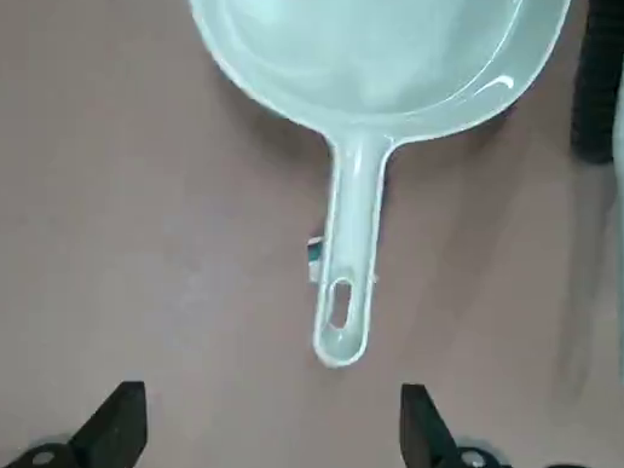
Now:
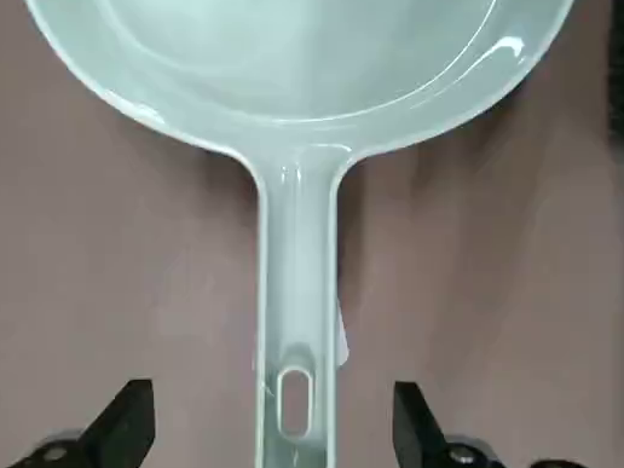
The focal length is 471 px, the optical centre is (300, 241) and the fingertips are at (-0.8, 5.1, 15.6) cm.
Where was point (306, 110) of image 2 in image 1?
[364, 108]
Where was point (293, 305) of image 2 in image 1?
[346, 238]
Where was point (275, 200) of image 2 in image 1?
[342, 168]
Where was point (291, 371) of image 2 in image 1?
[341, 281]
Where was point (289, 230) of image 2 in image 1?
[350, 190]
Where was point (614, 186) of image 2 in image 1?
[570, 189]
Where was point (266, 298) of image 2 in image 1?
[330, 231]
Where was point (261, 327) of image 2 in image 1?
[327, 251]
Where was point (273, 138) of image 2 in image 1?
[343, 124]
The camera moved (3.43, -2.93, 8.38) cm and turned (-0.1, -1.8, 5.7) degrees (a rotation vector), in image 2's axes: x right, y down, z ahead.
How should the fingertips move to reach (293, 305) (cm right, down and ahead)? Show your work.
Match in image 1: (346, 238)
Lens distortion: small
Corrected for the turn = (346, 238) rotated by (0.1, 1.8, -5.7) degrees = (360, 232)
Disparity in y = 232 - 305 = -73 px
Pixels from centre = 232 - 241 = -9 px
Depth = (focal length · move down - pixels from centre · move ahead) / disparity = (471 · (-2.93) - (-9) · 8.38) / (-73) = (-1380.03 - (-75.42)) / (-73) = -1304.61 / (-73) = 17.9 cm
Right of the camera = (x - centre x) · depth / focal length = (293 - 300) · 17.9 / 471 = -0.3 cm
Down from the camera = (y - centre y) · depth / focal length = (305 - 241) · 17.9 / 471 = 2.4 cm
From the fingertips = (right, down, depth) - fingertips = (-0.3, 2.4, 17.9) - (-0.8, 5.1, 15.6) = (0.5, -2.7, 2.3) cm
Between the fingers? no
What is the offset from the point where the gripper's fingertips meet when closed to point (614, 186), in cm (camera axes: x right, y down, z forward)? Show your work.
Match in image 1: (570, 189)
Lens distortion: small
Corrected for the turn = (570, 189) rotated by (0.1, 1.8, -5.7) degrees = (583, 159)
Disparity in x = 583 - 614 = -31 px
Pixels from centre = 583 - 300 = 283 px
Depth = (focal length · move right - pixels from centre · move ahead) / disparity = (471 · 3.43 - 283 · 8.38) / (-31) = (1615.53 - 2371.54) / (-31) = -756.01 / (-31) = 24.4 cm
Right of the camera ≈ 16.4 cm
Down from the camera ≈ -2.8 cm
From the fingertips = (right, down, depth) - fingertips = (16.4, -2.8, 24.4) - (-0.8, 5.1, 15.6) = (17.2, -7.9, 8.8) cm
Between the fingers? no
